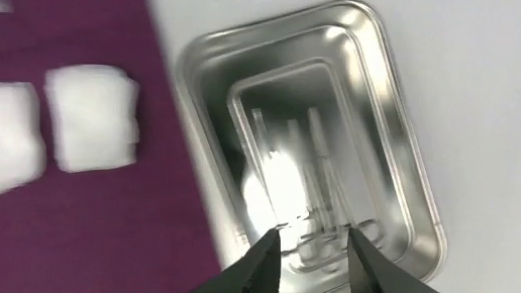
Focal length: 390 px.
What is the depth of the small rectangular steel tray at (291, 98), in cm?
31.9
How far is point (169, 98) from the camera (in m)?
0.305
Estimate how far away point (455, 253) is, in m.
0.384
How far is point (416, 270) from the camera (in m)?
0.338
